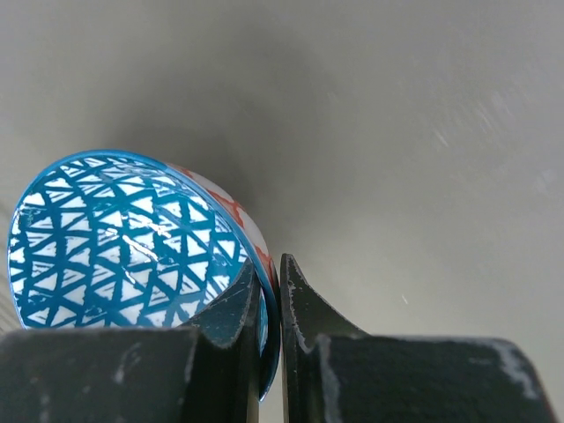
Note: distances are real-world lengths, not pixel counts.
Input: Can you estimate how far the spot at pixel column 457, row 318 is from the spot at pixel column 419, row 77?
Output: about 0.117 metres
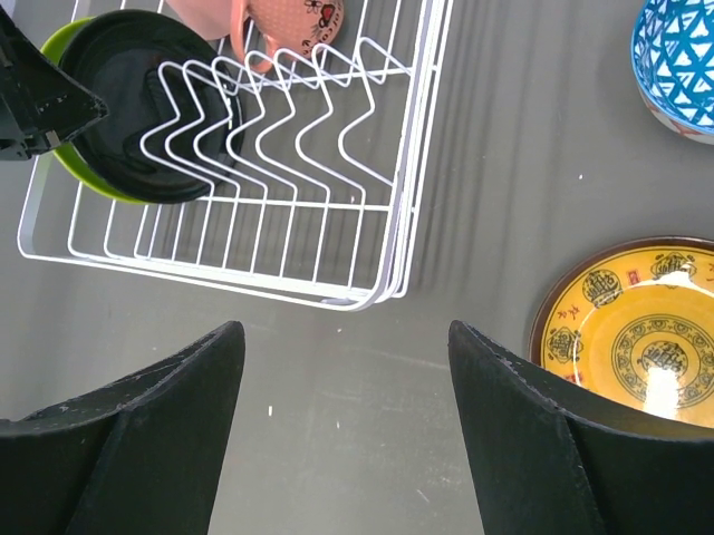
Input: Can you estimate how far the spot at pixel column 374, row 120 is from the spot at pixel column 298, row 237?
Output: about 0.117 metres
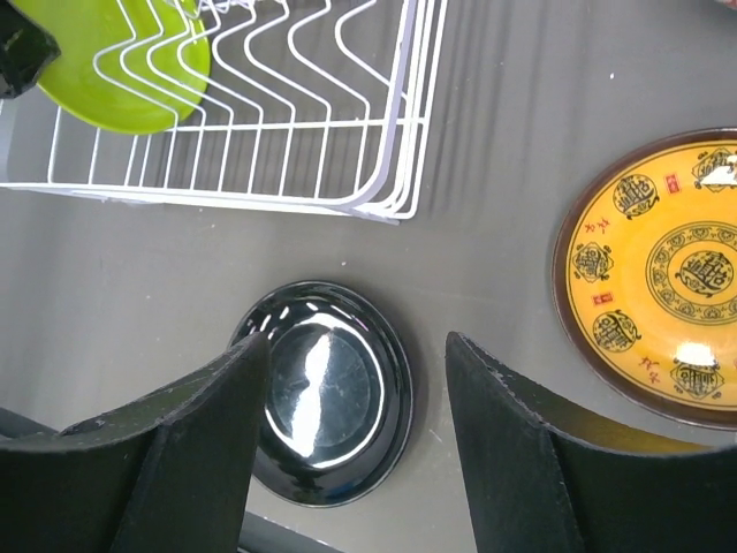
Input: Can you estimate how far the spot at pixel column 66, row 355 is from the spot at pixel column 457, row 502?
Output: about 0.392 metres
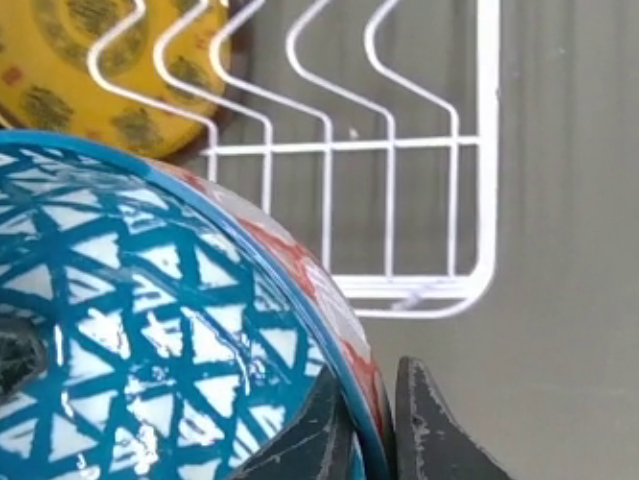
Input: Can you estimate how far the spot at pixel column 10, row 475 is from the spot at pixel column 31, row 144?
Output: about 0.087 metres
